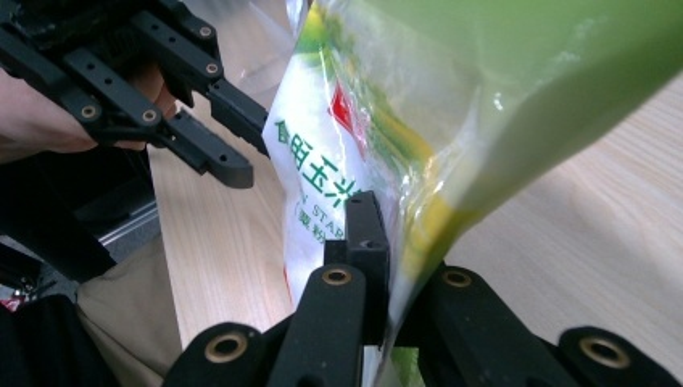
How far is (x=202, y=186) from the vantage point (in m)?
0.298

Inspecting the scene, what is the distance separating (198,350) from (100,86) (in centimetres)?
14.6

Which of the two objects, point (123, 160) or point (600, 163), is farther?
point (123, 160)

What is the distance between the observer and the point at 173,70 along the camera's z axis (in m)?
0.179

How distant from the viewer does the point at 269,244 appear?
243 mm

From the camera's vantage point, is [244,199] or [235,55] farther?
[235,55]

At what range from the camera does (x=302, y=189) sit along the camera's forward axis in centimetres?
14.7

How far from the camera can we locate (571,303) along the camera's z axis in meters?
0.171

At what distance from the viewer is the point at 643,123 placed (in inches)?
8.62

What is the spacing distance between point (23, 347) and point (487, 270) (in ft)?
1.212

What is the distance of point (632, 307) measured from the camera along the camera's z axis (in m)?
0.163

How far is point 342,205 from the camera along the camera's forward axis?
5.10 inches

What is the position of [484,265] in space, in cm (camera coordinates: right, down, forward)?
(7.9, 4.0, 19.4)

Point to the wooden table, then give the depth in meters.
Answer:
[579, 242], 0.187 meters

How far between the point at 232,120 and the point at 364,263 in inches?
4.75

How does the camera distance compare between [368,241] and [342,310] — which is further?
[368,241]

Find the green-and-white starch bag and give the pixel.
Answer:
[450, 104]

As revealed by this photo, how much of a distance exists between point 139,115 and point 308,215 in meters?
0.086

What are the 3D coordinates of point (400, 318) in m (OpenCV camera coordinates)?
(0.013, 0.027, 0.076)
